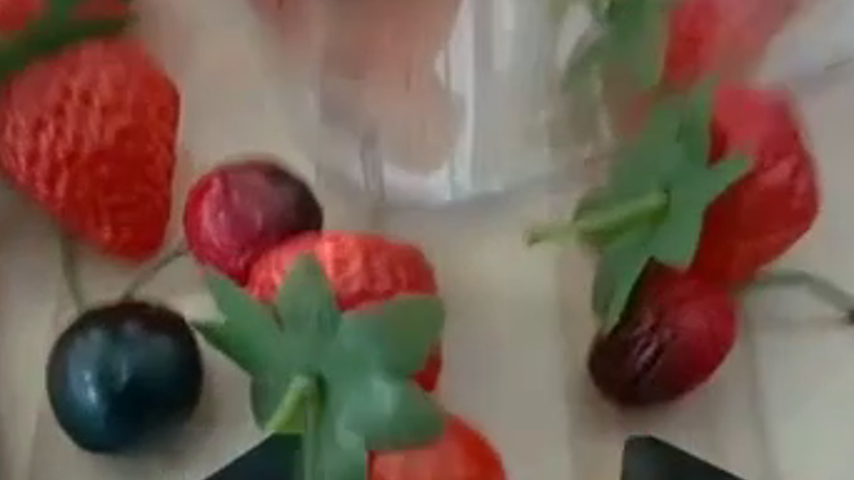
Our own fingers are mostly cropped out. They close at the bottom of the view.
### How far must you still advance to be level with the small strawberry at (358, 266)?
I'd say 0.015 meters.

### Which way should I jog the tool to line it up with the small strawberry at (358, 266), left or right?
left

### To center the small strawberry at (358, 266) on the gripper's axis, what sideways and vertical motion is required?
Move 0.015 meters left and 0.024 meters up.

